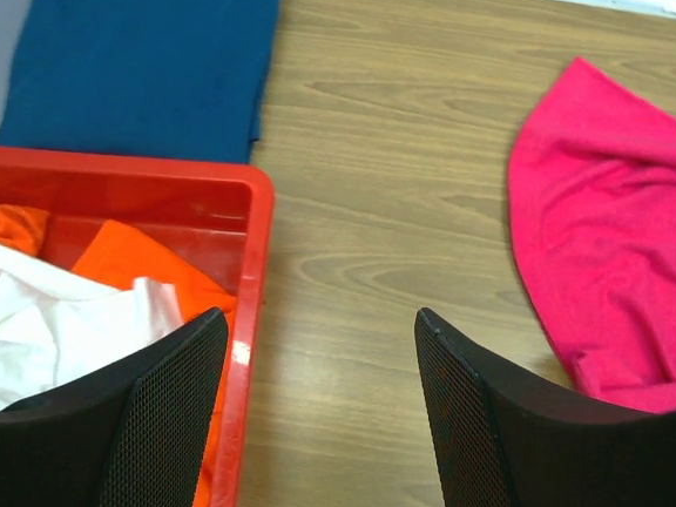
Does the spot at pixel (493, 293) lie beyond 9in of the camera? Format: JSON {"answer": true}
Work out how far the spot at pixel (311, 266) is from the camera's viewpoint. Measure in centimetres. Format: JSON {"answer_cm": 35.5}
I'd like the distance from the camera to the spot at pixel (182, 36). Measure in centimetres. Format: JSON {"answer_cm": 38.5}
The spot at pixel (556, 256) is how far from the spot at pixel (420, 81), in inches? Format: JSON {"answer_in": 7.6}
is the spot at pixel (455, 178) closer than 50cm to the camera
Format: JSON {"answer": true}
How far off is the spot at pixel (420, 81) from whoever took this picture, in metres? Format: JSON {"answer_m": 0.414}
